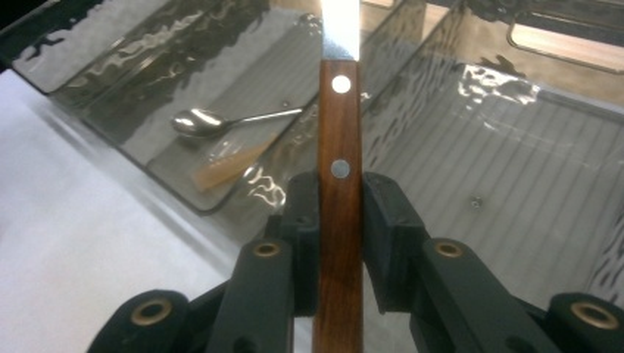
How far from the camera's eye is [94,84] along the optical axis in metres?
0.282

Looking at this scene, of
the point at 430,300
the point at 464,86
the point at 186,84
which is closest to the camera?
the point at 430,300

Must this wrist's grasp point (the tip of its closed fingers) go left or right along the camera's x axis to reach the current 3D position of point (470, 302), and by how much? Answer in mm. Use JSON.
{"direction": "right", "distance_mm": 17}

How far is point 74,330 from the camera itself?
0.233 meters

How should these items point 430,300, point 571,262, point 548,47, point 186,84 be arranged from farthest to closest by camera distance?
point 186,84 > point 548,47 > point 571,262 > point 430,300

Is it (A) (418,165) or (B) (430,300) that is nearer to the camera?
(B) (430,300)

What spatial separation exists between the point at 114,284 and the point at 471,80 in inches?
13.48

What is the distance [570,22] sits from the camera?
222mm

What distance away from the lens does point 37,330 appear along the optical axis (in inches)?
9.35

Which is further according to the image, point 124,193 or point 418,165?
point 124,193

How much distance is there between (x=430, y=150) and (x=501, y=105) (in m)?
0.075

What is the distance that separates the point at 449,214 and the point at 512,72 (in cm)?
14.8

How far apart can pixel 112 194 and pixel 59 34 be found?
0.220m

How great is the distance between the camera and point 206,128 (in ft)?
0.960

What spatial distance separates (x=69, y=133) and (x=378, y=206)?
15.58 inches

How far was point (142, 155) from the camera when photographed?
1.003 ft

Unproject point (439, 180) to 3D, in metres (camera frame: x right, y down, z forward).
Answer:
(0.096, 0.003, 0.240)

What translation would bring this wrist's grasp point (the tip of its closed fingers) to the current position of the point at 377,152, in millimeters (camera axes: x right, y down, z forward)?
(40, -25, 126)

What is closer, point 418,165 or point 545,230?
point 545,230

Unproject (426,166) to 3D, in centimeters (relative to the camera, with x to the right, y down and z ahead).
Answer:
(8.9, -0.7, 24.7)

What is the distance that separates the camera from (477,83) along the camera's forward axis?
28.0 cm

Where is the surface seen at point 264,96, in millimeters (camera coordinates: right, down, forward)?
(-47, -80, 320)

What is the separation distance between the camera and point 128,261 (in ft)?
0.834

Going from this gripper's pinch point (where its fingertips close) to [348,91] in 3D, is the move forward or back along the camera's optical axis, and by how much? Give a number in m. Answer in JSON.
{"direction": "back", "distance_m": 0.022}

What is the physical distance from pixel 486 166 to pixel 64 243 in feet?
1.157

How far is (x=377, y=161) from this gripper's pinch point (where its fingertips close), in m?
0.143

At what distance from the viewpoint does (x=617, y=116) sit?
0.787ft
